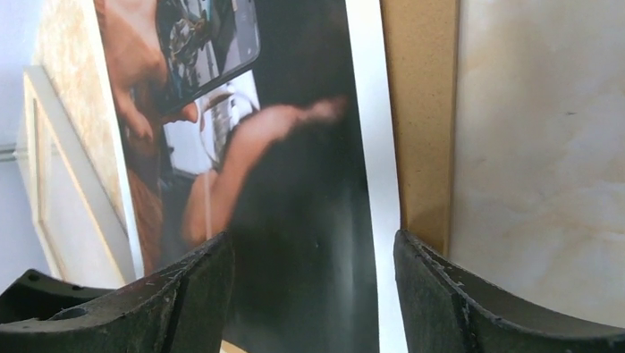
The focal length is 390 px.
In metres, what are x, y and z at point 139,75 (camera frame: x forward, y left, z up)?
(0.300, 0.132, 0.077)

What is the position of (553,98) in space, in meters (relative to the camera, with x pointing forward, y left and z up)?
(0.108, -0.069, 0.022)

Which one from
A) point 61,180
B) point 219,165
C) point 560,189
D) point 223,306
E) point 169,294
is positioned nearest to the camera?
point 169,294

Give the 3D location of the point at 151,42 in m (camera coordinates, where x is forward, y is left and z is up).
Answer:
(0.274, 0.112, 0.093)

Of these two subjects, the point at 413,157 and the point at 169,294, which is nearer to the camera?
the point at 169,294

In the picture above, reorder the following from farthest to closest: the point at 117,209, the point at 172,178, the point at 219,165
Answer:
the point at 117,209 > the point at 172,178 > the point at 219,165

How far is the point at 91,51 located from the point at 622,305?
436mm

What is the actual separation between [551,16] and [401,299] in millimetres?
99

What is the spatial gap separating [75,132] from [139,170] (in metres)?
0.203

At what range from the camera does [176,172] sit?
0.286 metres

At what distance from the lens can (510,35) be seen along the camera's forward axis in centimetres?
11.3

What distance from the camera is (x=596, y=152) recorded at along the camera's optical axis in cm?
10.2

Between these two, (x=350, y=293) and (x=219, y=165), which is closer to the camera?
(x=350, y=293)

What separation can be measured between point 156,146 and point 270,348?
0.172 meters

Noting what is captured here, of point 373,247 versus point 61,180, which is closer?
point 373,247

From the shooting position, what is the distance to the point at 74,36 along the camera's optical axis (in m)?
0.408

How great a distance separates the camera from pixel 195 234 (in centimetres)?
28.4

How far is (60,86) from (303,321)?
45.0 centimetres

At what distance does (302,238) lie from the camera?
196mm

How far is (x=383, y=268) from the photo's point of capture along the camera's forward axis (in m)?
0.161

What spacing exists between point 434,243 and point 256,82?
0.394 ft

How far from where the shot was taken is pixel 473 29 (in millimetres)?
120

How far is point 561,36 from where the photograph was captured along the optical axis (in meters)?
0.104
